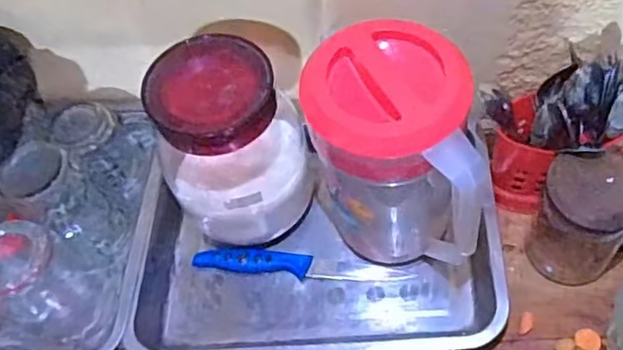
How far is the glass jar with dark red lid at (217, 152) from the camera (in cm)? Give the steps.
Edges: (197, 34), (264, 244)
Actual size ≈ 20.4 cm
Size in pixels = sqrt((264 - 197)^2 + (244 - 34)^2) = 220 px
Focal length ≈ 610 px
Distance = focal length * actual size / size in pixels = 610 * 20.4 / 220 = 56.6 cm
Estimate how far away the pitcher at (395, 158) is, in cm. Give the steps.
Edges: (395, 19), (395, 265)
Actual size ≈ 21.4 cm
Size in pixels = 265 - 19 = 246 px
Distance = focal length * actual size / size in pixels = 610 * 21.4 / 246 = 53.1 cm
